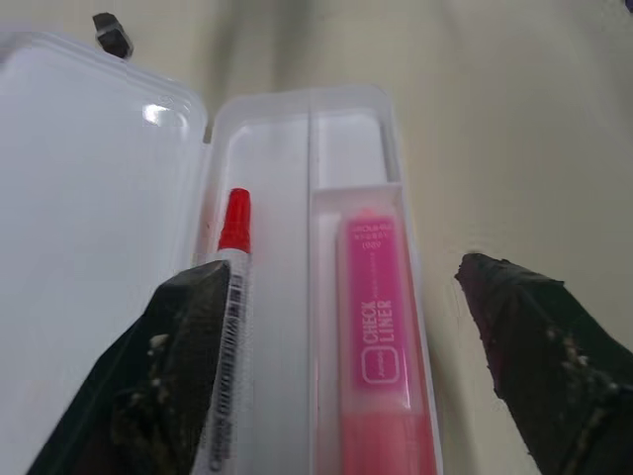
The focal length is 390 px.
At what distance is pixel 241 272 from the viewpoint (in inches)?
5.89

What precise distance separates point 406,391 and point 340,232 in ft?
0.21

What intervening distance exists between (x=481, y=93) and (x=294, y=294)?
0.13 metres

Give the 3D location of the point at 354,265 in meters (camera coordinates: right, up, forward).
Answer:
(0.014, -0.009, 0.143)

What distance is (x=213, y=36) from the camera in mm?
242

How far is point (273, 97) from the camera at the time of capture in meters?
0.20

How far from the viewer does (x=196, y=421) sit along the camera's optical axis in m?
0.07

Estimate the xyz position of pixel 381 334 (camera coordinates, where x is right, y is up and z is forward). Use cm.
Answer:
(2.2, -3.2, 13.0)

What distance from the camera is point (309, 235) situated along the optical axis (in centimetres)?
16.4

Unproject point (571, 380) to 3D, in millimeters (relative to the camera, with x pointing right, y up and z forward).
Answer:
(41, -23, 62)

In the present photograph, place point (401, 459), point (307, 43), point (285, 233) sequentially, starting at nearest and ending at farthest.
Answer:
point (401, 459)
point (285, 233)
point (307, 43)

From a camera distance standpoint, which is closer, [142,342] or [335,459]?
[142,342]

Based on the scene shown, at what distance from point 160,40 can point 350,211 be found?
0.600ft

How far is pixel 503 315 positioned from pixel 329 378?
72 millimetres

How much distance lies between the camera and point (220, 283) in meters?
0.09

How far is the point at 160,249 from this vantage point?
0.15 meters

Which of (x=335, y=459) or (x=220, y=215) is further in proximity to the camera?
(x=220, y=215)

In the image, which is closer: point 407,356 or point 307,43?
point 407,356

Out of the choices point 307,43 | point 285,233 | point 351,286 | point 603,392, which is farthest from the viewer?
point 307,43

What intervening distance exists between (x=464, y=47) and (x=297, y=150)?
0.361 ft

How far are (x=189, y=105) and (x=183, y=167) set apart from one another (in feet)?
0.11

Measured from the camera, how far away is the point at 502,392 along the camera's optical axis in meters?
0.08

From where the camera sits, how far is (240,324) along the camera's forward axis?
14.2 centimetres
